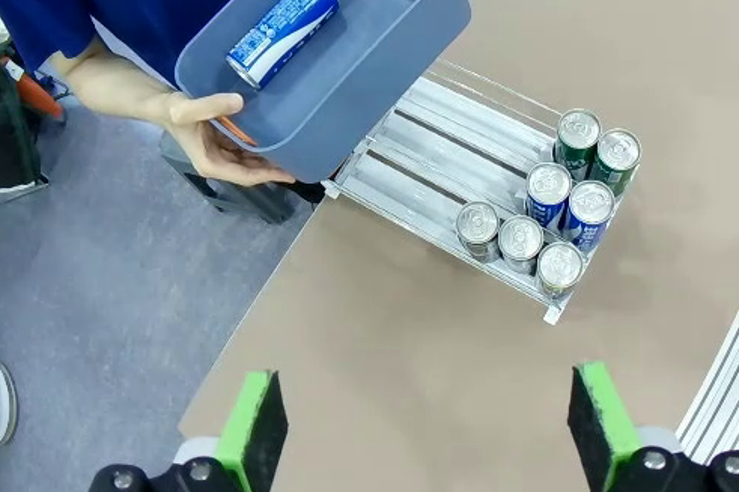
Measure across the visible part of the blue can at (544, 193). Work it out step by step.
True span ≈ 4.6 cm
Edges: (527, 189), (566, 200)
Span in the image = sqrt((566 - 527)^2 + (200 - 189)^2) = 41 px
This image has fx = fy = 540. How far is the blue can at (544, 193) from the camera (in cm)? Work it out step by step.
Depth = focal length * true span / span in the image = 540 * 4.6 / 41 = 60.6 cm
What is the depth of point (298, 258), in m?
0.773
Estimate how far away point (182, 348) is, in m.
1.667
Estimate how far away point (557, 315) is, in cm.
68.0
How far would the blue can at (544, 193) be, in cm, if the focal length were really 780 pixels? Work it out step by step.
Depth = focal length * true span / span in the image = 780 * 4.6 / 41 = 87.5 cm
